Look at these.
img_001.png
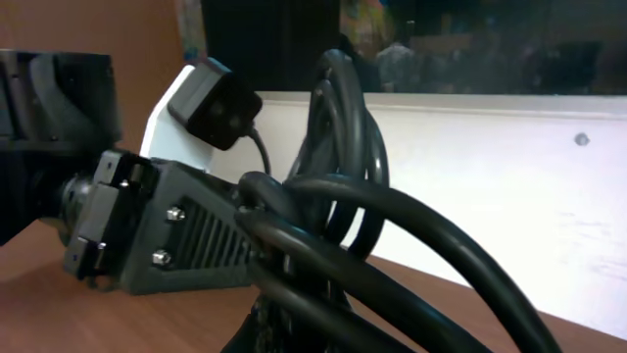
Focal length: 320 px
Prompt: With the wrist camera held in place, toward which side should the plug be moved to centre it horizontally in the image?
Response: Right.

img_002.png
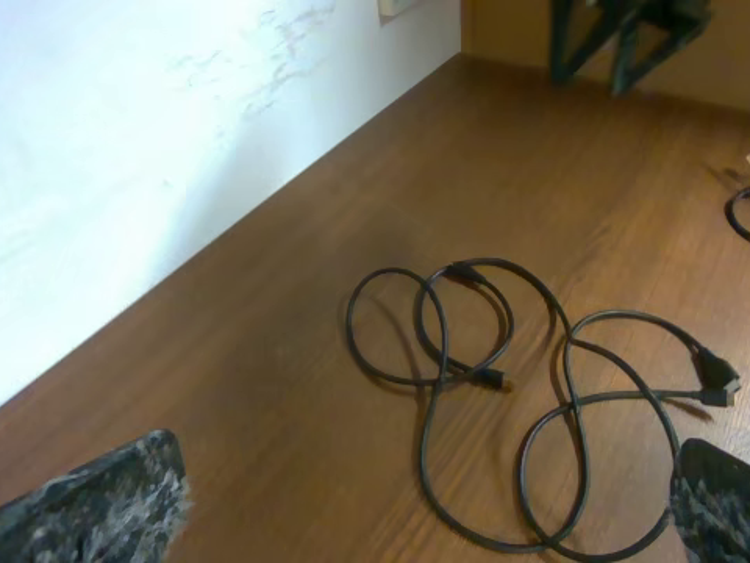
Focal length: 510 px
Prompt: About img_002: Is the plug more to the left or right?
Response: Right.

